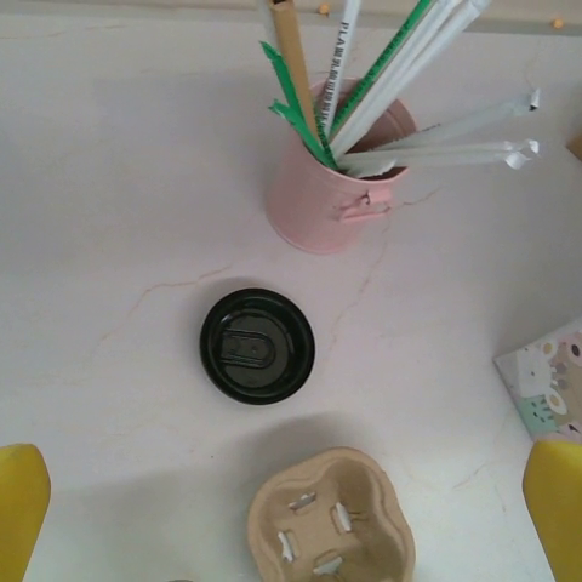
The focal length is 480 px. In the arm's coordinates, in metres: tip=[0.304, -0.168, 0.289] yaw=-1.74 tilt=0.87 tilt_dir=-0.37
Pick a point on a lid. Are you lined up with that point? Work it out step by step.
Lid: pixel (257, 346)
Where the gripper would land if lowered straight down: (200, 485)
Gap right in the picture: about 0.038 m
Gap up in the picture: about 0.102 m
Picture right, in the arm's axes = (cos(yaw), sin(yaw)) = (cos(-1.74), sin(-1.74)) = (-0.168, -0.986)
Picture up, in the arm's axes = (-sin(yaw), cos(yaw)) = (0.986, -0.168)
Move = gap right * picture right + gap up * picture up = 0.038 * (-0.168, -0.986) + 0.102 * (0.986, -0.168) = (0.094, -0.055) m
Target = tip + move = (0.304, -0.168) + (0.094, -0.055) = (0.398, -0.223) m
Length of the move = sqrt(0.094^2 + (-0.055)^2) = 0.109 m
Lined up (within 0.02 m)? 0.109 >= 0.02, so no
